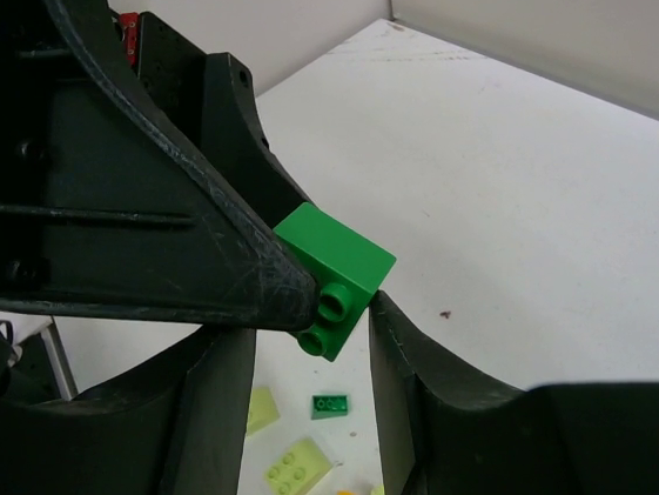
what is distance between the point at [27, 295] and the point at [355, 414]
Report lengths in cm. Tell me briefly.
About 34.8 cm apart.
what is distance between the point at [597, 116] and the point at [127, 303]
Report lengths in cm. Tell me briefly.
About 60.0 cm apart.
what is distance between the point at [294, 113] and the point at [611, 476]
Report lengths in cm. Tell me briefly.
About 72.5 cm apart.
